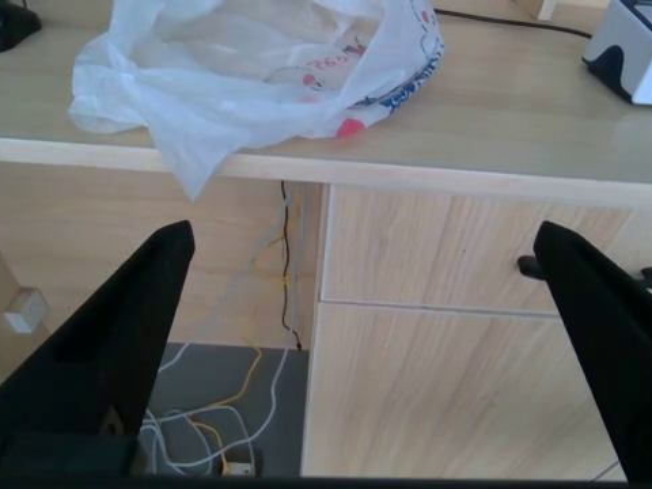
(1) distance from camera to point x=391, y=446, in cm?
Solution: 61.0 cm
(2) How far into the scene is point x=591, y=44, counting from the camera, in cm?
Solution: 47.1 cm
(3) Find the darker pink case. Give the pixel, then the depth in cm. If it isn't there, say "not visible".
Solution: not visible
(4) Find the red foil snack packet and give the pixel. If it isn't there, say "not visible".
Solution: not visible
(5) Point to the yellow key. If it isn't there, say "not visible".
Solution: not visible
